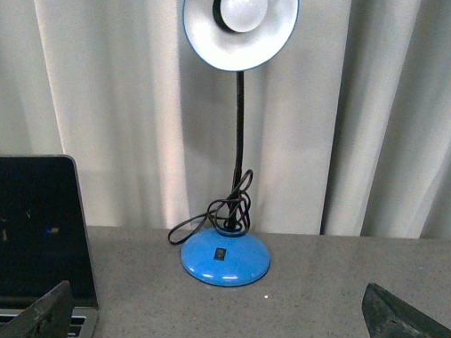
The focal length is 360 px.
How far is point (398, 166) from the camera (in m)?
0.57
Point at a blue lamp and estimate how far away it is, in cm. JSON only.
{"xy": [226, 256], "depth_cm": 52.2}
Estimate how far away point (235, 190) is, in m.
0.54
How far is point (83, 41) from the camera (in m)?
0.49
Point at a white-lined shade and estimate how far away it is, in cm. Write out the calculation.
Position in the image: (238, 52)
Endpoints: (185, 32), (291, 32)
Size in the image = 291 − 185 = 106 px
True size ≈ 10.8 cm
Depth = focal length × true size ÷ size in the image = 360 × 10.8 ÷ 106 = 36.7 cm
